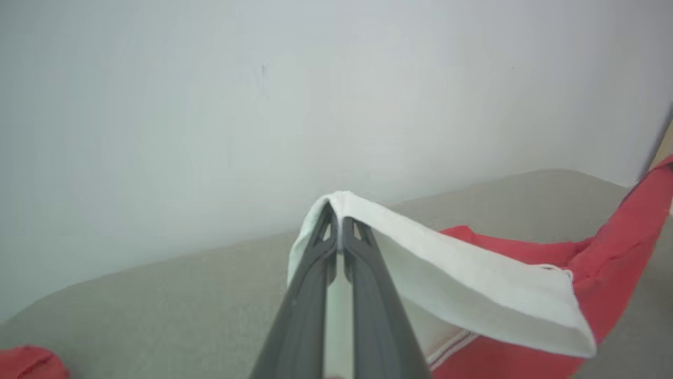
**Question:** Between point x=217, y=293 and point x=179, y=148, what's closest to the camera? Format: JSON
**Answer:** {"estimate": "point x=217, y=293"}

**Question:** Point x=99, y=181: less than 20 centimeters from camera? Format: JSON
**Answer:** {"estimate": false}

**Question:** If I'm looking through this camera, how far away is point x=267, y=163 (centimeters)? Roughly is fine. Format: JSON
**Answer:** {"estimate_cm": 52}

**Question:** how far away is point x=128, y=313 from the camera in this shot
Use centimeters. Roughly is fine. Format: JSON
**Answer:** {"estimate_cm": 29}

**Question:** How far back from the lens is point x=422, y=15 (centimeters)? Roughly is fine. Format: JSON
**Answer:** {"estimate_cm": 50}

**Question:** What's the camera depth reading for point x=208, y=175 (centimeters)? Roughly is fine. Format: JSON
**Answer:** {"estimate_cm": 50}

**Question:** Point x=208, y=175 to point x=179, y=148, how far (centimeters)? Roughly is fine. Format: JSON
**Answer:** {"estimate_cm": 7}

